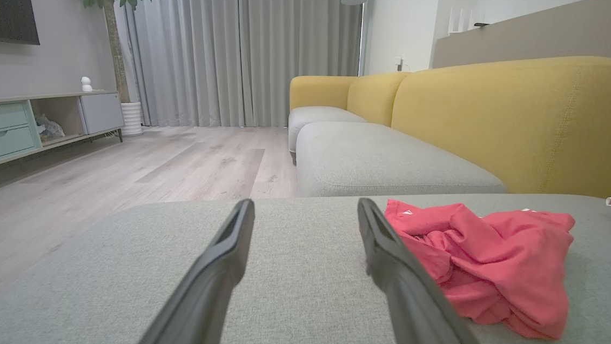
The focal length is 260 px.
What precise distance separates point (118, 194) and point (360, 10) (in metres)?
3.447

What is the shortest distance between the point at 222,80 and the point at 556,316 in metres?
3.809

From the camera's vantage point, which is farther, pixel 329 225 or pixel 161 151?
pixel 161 151

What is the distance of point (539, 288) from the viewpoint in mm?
201

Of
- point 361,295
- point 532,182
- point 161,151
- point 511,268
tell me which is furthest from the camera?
point 161,151

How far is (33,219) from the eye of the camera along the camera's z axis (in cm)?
112.7

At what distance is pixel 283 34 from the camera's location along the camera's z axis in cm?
344.5

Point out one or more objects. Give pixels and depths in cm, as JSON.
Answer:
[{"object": "garment", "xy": [492, 265], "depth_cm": 21.4}, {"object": "TV cabinet", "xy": [24, 126], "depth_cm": 158.2}]

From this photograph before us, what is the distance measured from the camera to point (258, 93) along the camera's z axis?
3.614 m

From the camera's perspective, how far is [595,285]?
0.264 metres

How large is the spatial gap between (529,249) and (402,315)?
0.739ft

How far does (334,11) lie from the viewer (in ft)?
11.241

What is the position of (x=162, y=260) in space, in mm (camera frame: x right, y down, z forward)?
(-171, 107, 308)

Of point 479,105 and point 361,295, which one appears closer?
point 361,295

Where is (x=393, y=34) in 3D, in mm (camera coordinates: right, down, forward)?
(805, -1257, 2465)

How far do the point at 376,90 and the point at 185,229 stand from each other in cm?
186.8

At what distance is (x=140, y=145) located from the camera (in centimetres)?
248.8

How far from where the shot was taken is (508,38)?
119.2 cm
